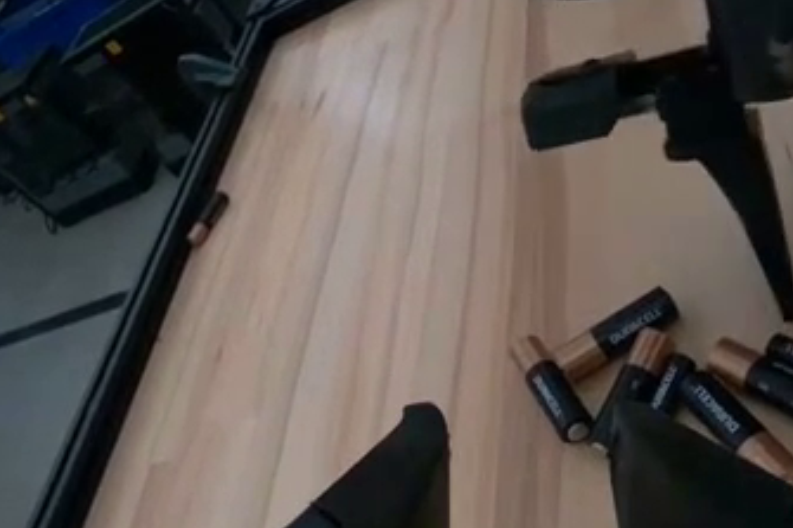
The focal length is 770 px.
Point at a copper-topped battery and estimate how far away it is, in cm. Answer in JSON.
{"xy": [602, 344], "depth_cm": 29.1}
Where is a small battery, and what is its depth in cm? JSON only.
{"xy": [735, 361], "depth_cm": 25.9}
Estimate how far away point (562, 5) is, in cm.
46.5
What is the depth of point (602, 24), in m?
0.433
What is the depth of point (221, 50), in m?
2.279
